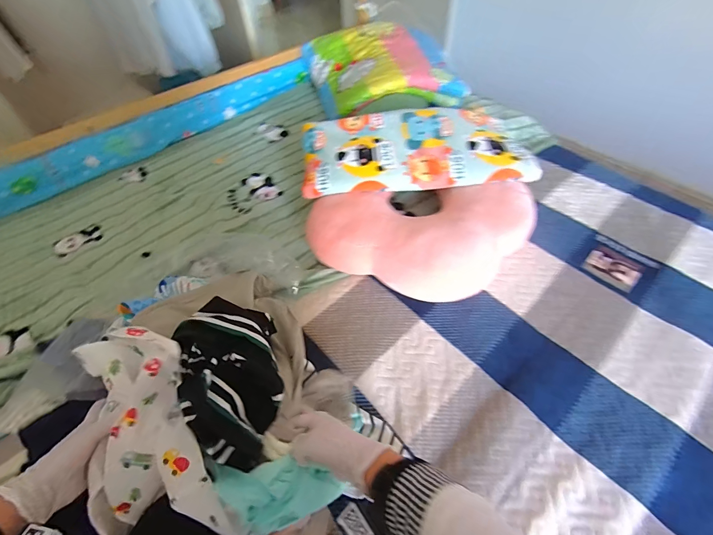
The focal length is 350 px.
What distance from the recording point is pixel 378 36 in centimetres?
119.7

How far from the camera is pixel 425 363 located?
0.64 meters

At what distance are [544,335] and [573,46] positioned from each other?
196.7 centimetres

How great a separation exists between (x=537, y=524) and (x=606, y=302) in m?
0.44

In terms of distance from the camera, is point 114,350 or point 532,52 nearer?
point 114,350

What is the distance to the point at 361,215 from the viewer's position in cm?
71.6

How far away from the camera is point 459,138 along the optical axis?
83.3 cm

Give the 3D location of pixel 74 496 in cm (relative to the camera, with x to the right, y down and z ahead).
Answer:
(-33.6, 27.3, 41.6)

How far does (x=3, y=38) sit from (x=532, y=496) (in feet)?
6.86

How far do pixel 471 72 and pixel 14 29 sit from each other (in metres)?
2.16

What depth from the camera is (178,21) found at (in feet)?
4.51

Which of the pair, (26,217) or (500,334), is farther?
(26,217)

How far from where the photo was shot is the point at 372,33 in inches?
47.51

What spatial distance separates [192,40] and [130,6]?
225 millimetres

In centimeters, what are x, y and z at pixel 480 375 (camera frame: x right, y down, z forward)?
(21.8, 19.2, 61.8)

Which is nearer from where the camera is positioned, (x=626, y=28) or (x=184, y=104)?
(x=184, y=104)

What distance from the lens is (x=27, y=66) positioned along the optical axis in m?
1.38

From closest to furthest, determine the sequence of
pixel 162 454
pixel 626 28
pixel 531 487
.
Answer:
pixel 162 454 → pixel 531 487 → pixel 626 28

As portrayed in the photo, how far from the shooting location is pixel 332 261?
29.29 inches

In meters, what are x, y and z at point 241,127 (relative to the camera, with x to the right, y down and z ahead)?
(-0.395, -0.483, 1.205)

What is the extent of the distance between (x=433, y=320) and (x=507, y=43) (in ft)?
6.57

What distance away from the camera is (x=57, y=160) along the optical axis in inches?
38.55

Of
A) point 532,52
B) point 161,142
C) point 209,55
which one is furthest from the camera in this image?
point 532,52
